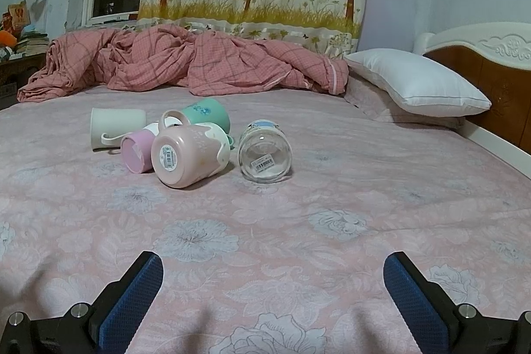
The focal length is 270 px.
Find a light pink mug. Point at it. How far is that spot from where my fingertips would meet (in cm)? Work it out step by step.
Where the fingertips would meet: at (276, 249), depth: about 12.9 cm
Light pink mug: at (187, 156), depth: about 32.7 cm
Ahead = object depth - fingertip depth = 32.7 - 12.9 = 19.8 cm
Right of the fingertips: about -11.1 cm
Down from the fingertips: about -6.1 cm
Distance = sqrt(ahead^2 + right^2 + down^2) = sqrt(19.8^2 + (-11.1)^2 + (-6.1)^2) = 23.5 cm
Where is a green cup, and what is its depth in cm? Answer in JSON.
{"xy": [207, 113], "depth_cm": 46.1}
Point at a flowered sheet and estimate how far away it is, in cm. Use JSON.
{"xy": [274, 230], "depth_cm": 28.5}
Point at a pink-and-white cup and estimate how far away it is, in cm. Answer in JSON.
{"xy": [138, 152], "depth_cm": 35.7}
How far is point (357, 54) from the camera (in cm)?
115.8
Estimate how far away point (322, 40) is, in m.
1.244
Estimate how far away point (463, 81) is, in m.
0.765
